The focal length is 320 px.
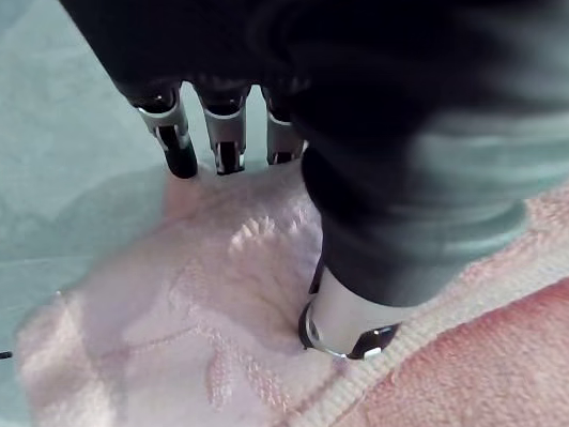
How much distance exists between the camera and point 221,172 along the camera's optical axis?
16.5 cm

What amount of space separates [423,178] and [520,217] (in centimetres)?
2.6

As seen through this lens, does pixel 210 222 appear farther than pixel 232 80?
Yes

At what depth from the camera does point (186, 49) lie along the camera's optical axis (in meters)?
0.07

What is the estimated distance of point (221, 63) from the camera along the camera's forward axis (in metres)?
0.07

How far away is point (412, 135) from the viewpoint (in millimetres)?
55

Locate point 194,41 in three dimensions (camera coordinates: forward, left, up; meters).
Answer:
(0.070, 0.019, 0.037)

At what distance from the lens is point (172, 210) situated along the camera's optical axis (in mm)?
167

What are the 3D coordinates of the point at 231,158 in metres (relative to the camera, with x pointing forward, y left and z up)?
(0.157, 0.026, 0.026)

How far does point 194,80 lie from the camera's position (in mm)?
86

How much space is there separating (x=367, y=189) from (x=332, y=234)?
0.70 inches

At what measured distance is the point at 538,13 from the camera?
44 mm

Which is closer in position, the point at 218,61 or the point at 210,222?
the point at 218,61

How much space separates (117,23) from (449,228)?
3.17 inches

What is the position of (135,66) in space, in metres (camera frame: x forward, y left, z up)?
(0.081, 0.037, 0.036)

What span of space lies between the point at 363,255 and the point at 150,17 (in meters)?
0.07

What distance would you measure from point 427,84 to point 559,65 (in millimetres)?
17

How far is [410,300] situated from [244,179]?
0.342 feet

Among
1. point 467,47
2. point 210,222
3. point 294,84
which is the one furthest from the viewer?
point 210,222

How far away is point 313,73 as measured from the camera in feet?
0.20

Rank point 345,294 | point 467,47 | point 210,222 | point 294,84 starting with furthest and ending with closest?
point 210,222 → point 345,294 → point 294,84 → point 467,47

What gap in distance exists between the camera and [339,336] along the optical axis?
0.10m
